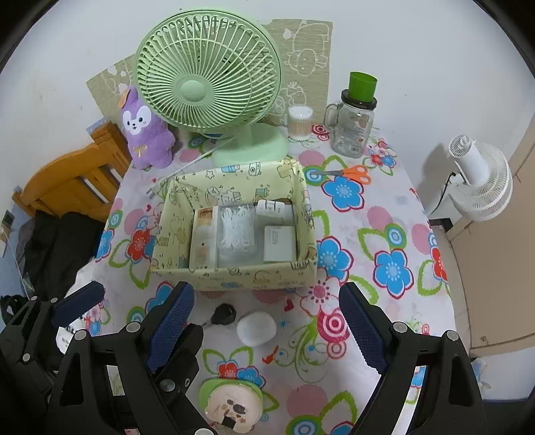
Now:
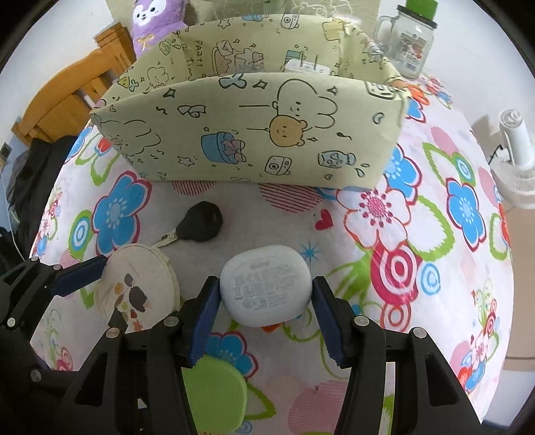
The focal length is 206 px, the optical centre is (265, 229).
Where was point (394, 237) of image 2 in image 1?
[331, 306]
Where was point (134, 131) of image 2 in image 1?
[183, 280]
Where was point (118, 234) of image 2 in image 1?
hidden
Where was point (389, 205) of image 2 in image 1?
[327, 288]
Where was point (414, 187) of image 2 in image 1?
[346, 271]
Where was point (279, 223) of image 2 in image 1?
[265, 310]
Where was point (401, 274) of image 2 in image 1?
[337, 326]
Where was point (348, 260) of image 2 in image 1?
[304, 324]
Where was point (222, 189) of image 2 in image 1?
[232, 294]
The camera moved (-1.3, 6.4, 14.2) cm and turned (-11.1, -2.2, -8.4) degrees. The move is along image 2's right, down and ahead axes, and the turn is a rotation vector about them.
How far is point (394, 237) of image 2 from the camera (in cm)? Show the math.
Match in image 1: (331, 306)
Lens distortion: too large to triangulate
Depth by eye ≈ 14.2 cm
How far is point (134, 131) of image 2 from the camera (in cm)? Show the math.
Match in image 1: (183, 280)
Lens distortion: too large to triangulate
Depth by eye ≈ 10.2 cm
